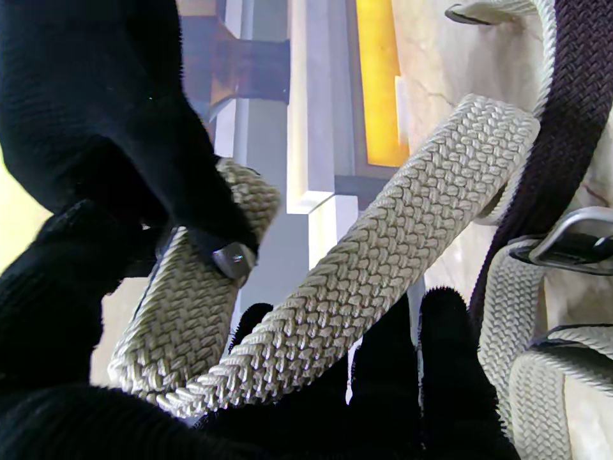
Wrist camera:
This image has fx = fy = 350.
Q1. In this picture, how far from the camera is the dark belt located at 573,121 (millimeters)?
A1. 174

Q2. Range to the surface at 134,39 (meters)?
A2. 0.101

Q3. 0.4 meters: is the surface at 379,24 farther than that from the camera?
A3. yes

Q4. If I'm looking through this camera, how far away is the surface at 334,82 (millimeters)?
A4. 548

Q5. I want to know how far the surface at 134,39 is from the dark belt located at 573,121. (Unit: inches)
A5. 7.7

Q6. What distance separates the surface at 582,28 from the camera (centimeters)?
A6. 16.6

